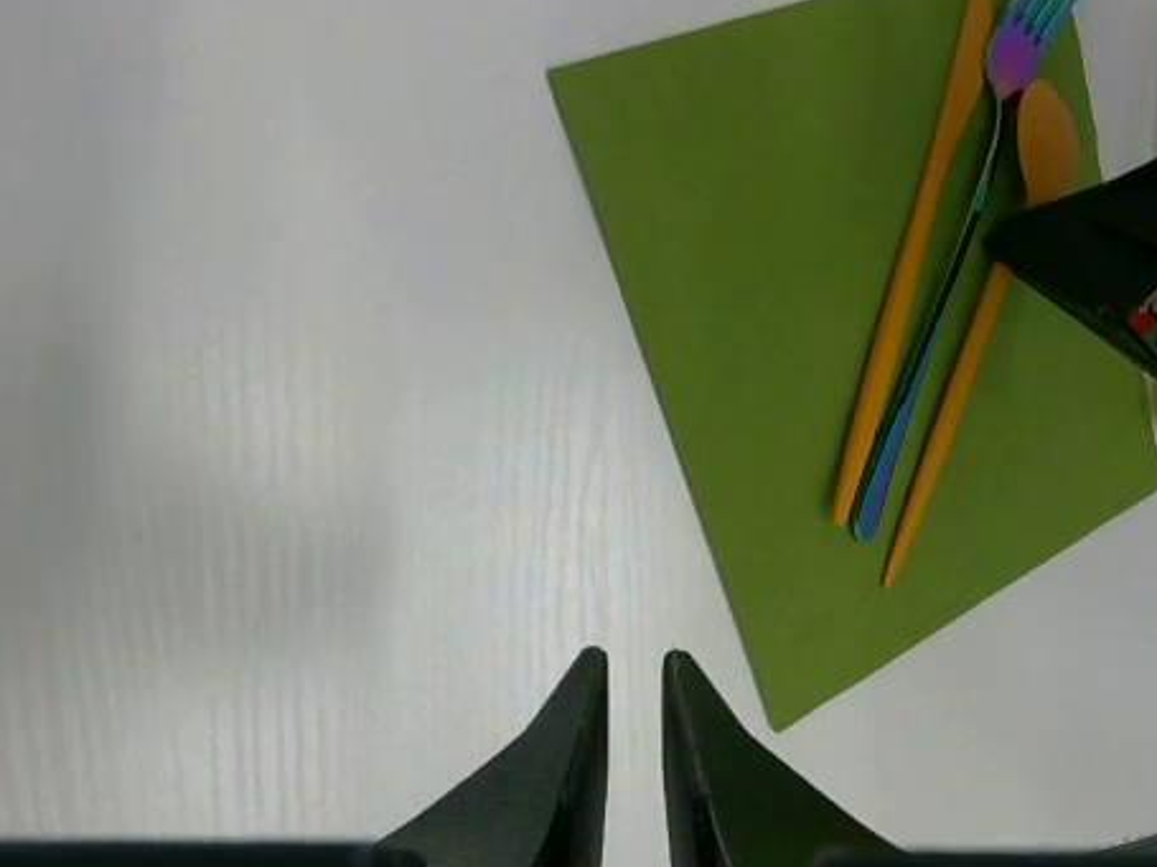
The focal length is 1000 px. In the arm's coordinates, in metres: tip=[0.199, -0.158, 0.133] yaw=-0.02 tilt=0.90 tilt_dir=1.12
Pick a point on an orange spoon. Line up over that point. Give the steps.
Orange spoon: at (1048, 141)
Where the gripper would land: (413, 587)
Offset right in the image ≈ 0.216 m
Offset up in the image ≈ 0.142 m
Image right, in the arm's axes = (cos(yaw), sin(yaw)) = (cos(-0.02), sin(-0.02)) = (1.000, -0.020)
Image up, in the arm's axes = (-sin(yaw), cos(yaw)) = (0.020, 1.000)
Move = offset right × image right + offset up × image up = 0.216 × (1.000, -0.020) + 0.142 × (0.020, 1.000) = (0.219, 0.138) m
Goal = tip + move = (0.199, -0.158) + (0.219, 0.138) = (0.418, -0.020) m
Distance to move = √(0.219² + 0.138²) = 0.259 m
Lined up before moving (within 0.02 m)? 0.259 ≥ 0.02, so no
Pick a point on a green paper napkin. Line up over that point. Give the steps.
Green paper napkin: at (748, 151)
Where the gripper would land: (413, 587)
Offset right in the image ≈ 0.097 m
Offset up in the image ≈ 0.121 m
Image right, in the arm's axes = (cos(yaw), sin(yaw)) = (cos(-0.02), sin(-0.02)) = (1.000, -0.020)
Image up, in the arm's axes = (-sin(yaw), cos(yaw)) = (0.020, 1.000)
Move = offset right × image right + offset up × image up = 0.097 × (1.000, -0.020) + 0.121 × (0.020, 1.000) = (0.099, 0.119) m
Goal = tip + move = (0.199, -0.158) + (0.099, 0.119) = (0.298, -0.039) m
Distance to move = √(0.099² + 0.119²) = 0.155 m
Lined up before moving (within 0.02 m)? 0.155 ≥ 0.02, so no
